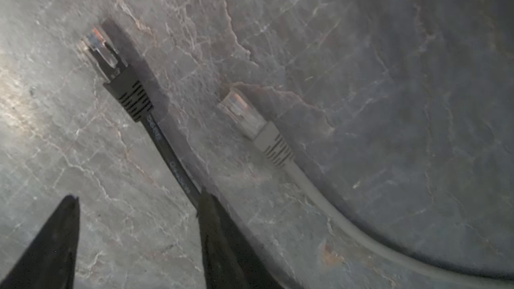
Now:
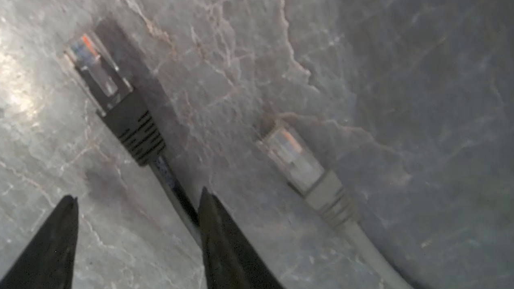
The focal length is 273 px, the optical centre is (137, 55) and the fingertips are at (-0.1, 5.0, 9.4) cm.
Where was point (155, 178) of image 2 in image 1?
[147, 135]
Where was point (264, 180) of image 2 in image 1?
[227, 136]
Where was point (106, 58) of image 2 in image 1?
[109, 44]
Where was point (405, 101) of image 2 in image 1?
[319, 70]
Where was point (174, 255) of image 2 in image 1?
[164, 204]
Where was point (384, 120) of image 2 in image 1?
[307, 85]
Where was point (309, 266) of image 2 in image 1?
[270, 209]
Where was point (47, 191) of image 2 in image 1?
[65, 153]
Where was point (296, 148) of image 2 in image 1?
[243, 105]
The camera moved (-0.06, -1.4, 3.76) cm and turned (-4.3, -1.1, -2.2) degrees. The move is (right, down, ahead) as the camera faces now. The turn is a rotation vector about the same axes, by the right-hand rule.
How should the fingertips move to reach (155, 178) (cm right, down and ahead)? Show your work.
Match in image 1: (147, 135)
Lens distortion: small
Without the rotation = (147, 135) rotated by (4.3, 1.1, 2.2) degrees = (149, 114)
Disparity in y = 114 − 178 = -64 px
Pixels from centre = 114 − 55 = 59 px
Depth = (focal length × move down − pixels from centre × move ahead) ÷ disparity = (273 × (-1.4) − 59 × 3.76) ÷ (-64) = (-382.2 − 221.84) ÷ (-64) = -604.04 ÷ (-64) = 9.4 cm
Right of the camera ≈ 0.6 cm
Down from the camera ≈ 4.0 cm
Offset = (right, down, depth) − fingertips = (0.6, 4.0, 9.4) − (-0.1, 5.0, 9.4) = (0.7, -1.0, 0.0) cm
Between the fingers? yes
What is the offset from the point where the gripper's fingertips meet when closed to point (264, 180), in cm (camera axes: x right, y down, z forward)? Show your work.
Match in image 1: (227, 136)
Lens distortion: small
Without the rotation = (227, 136) rotated by (4.3, 1.1, 2.2) degrees = (228, 118)
Disparity in y = 118 − 180 = -62 px
Pixels from centre = 118 − 55 = 63 px
Depth = (focal length × move down − pixels from centre × move ahead) ÷ disparity = (273 × (-1.4) − 63 × 3.76) ÷ (-62) = (-382.2 − 236.88) ÷ (-62) = -619.08 ÷ (-62) = 10.0 cm
Right of the camera ≈ 4.6 cm
Down from the camera ≈ 4.3 cm
Offset = (right, down, depth) − fingertips = (4.6, 4.3, 10.0) − (-0.1, 5.0, 9.4) = (4.7, -0.7, 0.6) cm
Between the fingers? maybe
